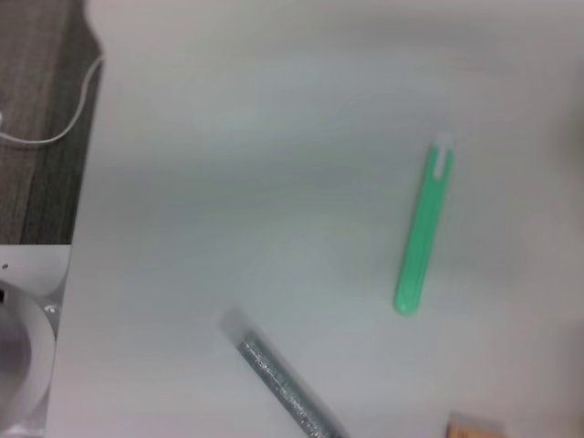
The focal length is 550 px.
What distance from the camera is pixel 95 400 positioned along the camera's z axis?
13.45 inches

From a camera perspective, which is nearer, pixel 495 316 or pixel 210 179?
pixel 495 316

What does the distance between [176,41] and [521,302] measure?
0.308 meters

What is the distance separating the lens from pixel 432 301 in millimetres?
347

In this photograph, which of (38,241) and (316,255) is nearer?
(316,255)

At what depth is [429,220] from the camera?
1.173ft

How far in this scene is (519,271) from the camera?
1.146 ft

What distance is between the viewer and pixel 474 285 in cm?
34.8

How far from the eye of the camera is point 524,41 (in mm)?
405

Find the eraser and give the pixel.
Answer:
[474, 427]

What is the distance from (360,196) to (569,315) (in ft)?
0.482

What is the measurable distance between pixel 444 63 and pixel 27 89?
4.080ft

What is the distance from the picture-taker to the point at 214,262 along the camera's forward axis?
365mm

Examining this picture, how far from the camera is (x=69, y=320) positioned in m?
0.359

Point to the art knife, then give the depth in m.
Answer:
(424, 233), 0.355 m

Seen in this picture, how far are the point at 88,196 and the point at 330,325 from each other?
0.191m

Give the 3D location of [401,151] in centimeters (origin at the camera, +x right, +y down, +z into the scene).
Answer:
(7.2, -4.8, 38.2)

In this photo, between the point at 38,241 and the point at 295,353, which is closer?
the point at 295,353

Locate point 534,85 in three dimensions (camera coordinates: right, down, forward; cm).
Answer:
(16.6, -9.5, 39.3)
